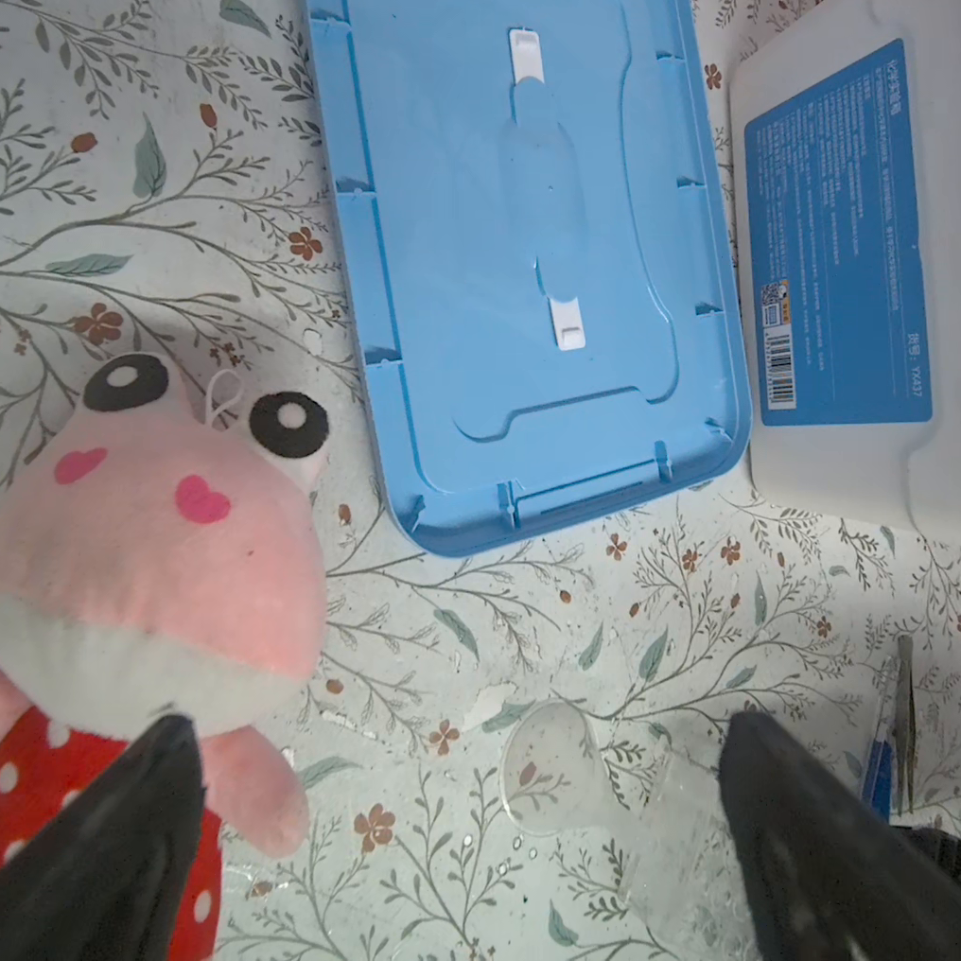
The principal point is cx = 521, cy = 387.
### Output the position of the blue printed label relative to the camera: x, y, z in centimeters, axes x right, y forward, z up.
(20.2, 35.4, 12.0)

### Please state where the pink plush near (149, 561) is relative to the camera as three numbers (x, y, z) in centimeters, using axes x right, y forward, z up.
(-9.0, 18.0, -4.6)

